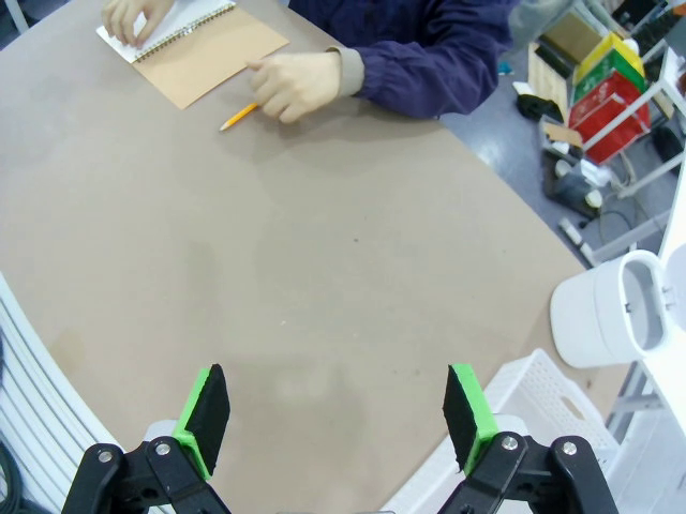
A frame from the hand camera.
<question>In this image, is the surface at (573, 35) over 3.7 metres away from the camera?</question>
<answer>No.</answer>
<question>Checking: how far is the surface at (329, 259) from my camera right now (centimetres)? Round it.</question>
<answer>It's about 45 centimetres away.</answer>
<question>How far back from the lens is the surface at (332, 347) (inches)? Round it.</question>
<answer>I'd say 17 inches.</answer>
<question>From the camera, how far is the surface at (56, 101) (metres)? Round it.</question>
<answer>0.43 metres, roughly.</answer>
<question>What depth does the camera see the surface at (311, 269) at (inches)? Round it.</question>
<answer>The camera is 17 inches from the surface at (311, 269).</answer>
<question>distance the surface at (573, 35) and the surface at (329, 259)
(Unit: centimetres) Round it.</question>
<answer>Roughly 271 centimetres in a straight line.</answer>
